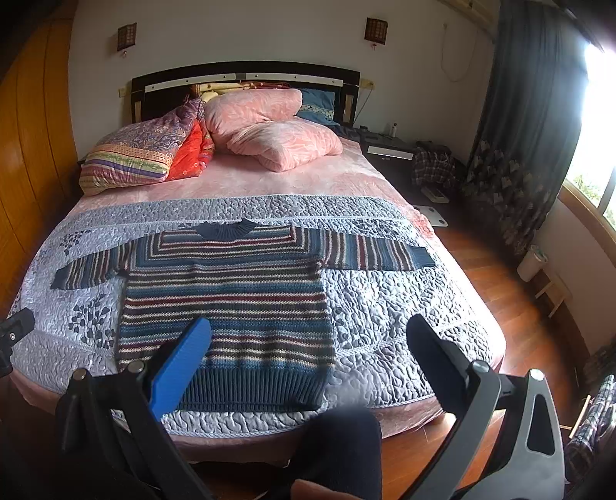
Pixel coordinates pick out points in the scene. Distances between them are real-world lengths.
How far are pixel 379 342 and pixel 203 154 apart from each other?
112.1cm

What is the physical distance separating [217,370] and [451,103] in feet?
8.992

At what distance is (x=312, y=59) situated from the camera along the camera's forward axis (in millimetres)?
1419

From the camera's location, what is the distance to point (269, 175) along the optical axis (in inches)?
40.45

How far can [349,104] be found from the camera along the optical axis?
169.1 centimetres

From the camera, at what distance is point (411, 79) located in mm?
1589

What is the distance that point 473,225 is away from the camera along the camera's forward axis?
6.544ft

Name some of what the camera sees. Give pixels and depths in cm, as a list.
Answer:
- plaid bag [433, 169]: 199.6 cm
- nightstand [389, 150]: 173.4 cm
- quilted bedspread [385, 308]: 55.9 cm
- striped knit sweater [231, 296]: 52.9 cm

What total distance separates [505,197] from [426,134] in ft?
3.343

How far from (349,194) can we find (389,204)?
18.0 cm

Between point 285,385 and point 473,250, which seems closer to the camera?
point 285,385

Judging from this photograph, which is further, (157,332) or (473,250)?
(473,250)

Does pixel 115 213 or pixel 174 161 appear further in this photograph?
pixel 174 161

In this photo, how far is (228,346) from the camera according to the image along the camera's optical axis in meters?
0.436

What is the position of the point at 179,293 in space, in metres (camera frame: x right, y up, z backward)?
(-0.316, -0.100, -0.511)

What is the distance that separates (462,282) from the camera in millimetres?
679

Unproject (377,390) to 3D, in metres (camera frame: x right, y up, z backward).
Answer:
(0.134, -0.270, -0.391)

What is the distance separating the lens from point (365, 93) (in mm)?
1670
